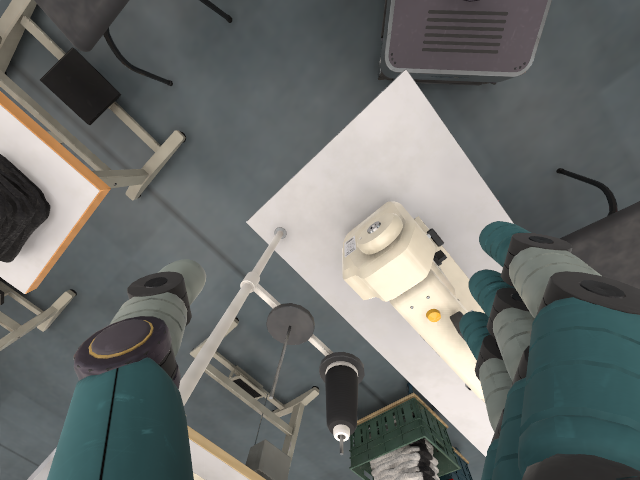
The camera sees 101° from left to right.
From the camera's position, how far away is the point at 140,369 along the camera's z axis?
102 mm

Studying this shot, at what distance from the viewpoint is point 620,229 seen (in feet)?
3.07

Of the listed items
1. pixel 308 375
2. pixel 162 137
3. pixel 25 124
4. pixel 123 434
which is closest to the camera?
pixel 123 434

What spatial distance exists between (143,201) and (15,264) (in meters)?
0.77

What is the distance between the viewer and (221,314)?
6.068 feet

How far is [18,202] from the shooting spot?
27.59 inches

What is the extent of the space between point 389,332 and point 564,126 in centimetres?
132.7

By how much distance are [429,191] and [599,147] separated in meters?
1.27

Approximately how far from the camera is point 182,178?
59.12 inches

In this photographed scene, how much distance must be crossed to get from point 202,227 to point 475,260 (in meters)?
1.45

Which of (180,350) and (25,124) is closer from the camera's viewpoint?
(25,124)

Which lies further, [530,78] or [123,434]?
[530,78]

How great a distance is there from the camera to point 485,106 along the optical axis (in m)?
1.25

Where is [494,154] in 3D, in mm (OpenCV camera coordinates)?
(881, -432, 1329)

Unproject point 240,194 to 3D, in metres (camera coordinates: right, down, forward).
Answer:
(-0.456, -0.261, 1.511)

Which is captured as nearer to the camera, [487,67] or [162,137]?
[487,67]

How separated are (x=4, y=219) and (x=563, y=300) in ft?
3.56

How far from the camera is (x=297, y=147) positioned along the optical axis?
4.559 feet

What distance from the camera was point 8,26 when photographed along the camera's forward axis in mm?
1222

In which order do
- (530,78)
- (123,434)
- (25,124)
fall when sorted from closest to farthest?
(123,434) → (25,124) → (530,78)

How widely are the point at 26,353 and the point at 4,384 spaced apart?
1.817ft

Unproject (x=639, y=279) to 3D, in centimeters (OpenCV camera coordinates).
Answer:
(121.5, 15.0, 100.1)

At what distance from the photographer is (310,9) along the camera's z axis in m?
1.17
